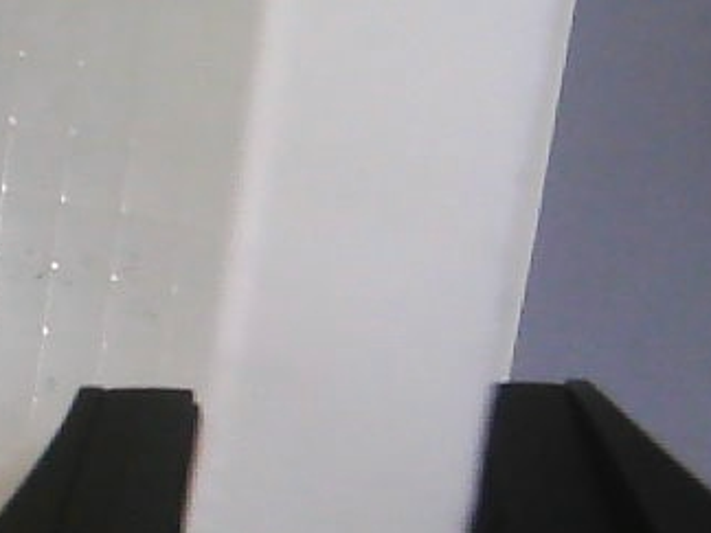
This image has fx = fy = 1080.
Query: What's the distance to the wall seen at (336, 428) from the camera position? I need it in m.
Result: Close to 0.114 meters.
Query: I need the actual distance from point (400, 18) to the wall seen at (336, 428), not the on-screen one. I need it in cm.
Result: Best guess: 4.3 centimeters.
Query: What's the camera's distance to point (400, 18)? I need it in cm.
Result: It's about 10.7 centimeters away.
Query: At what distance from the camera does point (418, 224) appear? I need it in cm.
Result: Maybe 11.7 centimeters.
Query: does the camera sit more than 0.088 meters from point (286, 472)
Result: Yes.
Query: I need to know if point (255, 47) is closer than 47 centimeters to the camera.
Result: Yes.
